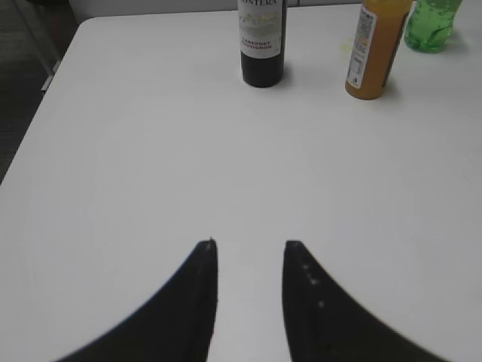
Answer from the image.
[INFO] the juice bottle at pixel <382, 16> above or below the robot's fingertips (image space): above
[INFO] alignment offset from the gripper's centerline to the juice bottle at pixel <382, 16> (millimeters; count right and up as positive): (148, 86)
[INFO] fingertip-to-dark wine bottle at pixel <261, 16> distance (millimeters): 379
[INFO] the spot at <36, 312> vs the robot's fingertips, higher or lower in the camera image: lower
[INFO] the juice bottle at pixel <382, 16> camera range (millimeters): 408
